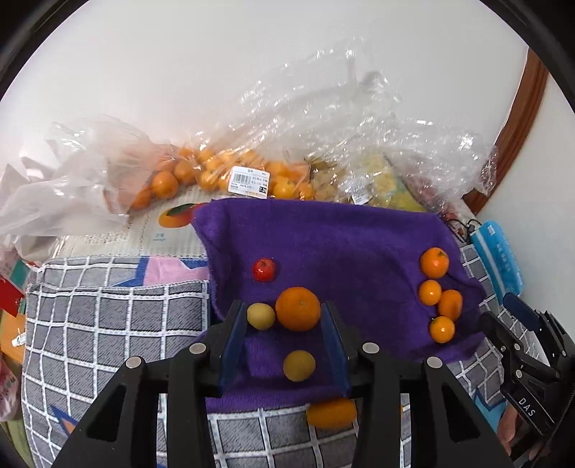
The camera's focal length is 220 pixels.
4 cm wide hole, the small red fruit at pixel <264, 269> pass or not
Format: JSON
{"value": true}
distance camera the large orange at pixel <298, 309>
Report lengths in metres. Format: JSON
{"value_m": 0.185}
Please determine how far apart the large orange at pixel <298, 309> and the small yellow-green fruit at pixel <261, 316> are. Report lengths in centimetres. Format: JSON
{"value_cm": 3.3}
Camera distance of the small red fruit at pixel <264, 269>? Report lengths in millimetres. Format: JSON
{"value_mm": 215}
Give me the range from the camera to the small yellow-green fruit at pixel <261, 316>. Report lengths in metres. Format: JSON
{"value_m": 0.185}
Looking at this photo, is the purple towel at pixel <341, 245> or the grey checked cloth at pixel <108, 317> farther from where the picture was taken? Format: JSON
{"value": "purple towel"}
